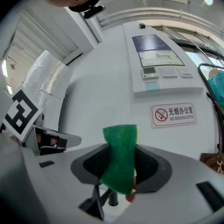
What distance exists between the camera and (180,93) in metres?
0.243

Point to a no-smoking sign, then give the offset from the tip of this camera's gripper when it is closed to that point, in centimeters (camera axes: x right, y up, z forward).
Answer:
[173, 114], offset (29.0, 3.7, 13.4)

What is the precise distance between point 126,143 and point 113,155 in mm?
30

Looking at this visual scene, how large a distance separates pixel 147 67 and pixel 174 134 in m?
0.394

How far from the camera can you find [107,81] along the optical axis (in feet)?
1.545

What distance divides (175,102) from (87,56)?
119.9 cm

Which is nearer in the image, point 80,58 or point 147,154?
point 147,154

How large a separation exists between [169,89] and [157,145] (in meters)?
0.278

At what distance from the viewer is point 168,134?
0.761 ft

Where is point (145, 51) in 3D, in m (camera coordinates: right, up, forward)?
(0.245, 0.472, 0.364)

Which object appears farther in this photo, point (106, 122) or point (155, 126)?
point (106, 122)

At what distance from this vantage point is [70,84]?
2.308 feet

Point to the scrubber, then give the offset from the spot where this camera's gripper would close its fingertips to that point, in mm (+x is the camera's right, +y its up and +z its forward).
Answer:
(119, 153), offset (4, -13, -14)

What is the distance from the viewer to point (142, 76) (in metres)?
0.309

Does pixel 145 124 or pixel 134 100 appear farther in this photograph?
pixel 134 100

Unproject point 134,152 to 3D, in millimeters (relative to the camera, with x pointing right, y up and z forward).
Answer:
(35, -66, 93)

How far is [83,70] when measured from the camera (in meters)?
0.685

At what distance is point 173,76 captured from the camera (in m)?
0.237

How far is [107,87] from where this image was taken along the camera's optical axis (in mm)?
450
